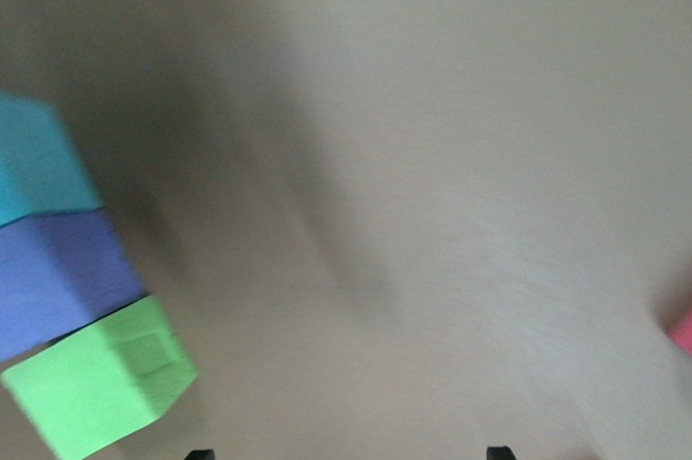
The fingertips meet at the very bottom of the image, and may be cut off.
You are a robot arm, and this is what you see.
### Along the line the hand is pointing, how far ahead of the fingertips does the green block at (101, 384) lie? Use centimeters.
The green block at (101, 384): 7.2 cm.

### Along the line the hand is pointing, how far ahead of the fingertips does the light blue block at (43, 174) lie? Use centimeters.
The light blue block at (43, 174): 9.4 cm.

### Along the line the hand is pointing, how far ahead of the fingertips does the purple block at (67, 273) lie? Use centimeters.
The purple block at (67, 273): 7.6 cm.

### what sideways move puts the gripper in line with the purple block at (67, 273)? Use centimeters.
14.8 cm left, more or less.

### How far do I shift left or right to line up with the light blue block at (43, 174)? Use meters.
Roughly 0.169 m left.

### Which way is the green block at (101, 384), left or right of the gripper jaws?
Hmm, left.

